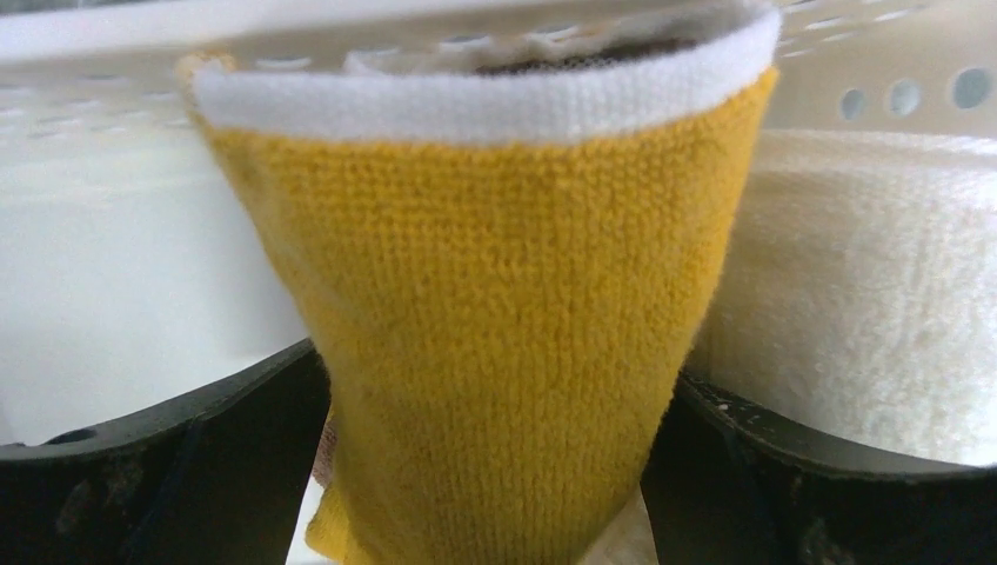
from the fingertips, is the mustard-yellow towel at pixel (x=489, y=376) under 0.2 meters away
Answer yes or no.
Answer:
Yes
